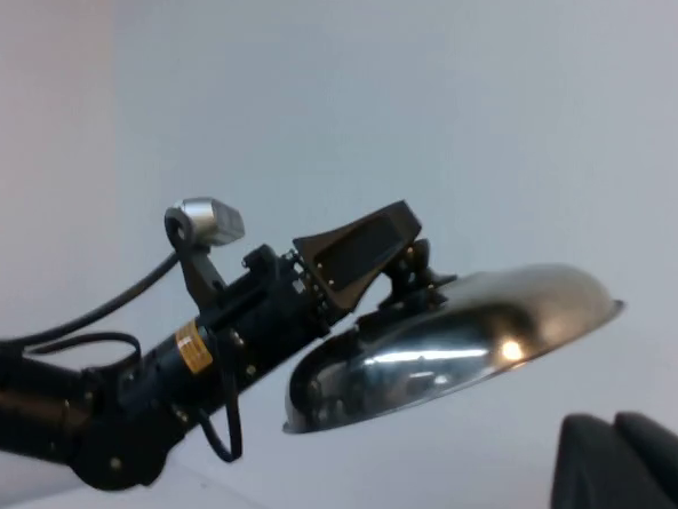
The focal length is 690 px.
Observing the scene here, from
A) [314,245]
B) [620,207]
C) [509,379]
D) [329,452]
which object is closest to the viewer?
[314,245]

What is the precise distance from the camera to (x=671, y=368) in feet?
2.244

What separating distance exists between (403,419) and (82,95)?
74.4 cm

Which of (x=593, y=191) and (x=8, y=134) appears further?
(x=8, y=134)

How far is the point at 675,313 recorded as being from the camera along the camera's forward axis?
67.6 centimetres

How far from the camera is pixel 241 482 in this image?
1.268 metres

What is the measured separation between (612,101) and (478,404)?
0.381m

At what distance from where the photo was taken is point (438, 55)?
835 mm

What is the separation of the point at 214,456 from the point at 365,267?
102.6 cm

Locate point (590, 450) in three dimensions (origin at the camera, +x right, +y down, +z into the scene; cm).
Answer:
(3.6, 2.8, 10.1)

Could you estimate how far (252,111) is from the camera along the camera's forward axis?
1054mm

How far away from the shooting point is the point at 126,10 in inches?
45.34

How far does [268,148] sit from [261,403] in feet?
1.472

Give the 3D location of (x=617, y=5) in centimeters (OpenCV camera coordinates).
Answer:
(26.9, -24.1, 68.7)

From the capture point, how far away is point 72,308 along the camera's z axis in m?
1.264

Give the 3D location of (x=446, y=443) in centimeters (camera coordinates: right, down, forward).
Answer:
(13.9, 24.4, 89.1)

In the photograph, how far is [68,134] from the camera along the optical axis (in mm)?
1170

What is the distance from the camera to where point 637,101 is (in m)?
0.681

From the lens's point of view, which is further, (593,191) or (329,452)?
(329,452)

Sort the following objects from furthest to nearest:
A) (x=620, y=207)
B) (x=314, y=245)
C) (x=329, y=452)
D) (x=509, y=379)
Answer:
(x=329, y=452)
(x=509, y=379)
(x=620, y=207)
(x=314, y=245)

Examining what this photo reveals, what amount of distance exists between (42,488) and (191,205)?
3.502 ft

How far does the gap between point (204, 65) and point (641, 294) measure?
0.723m

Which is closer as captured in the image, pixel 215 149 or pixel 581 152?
pixel 581 152
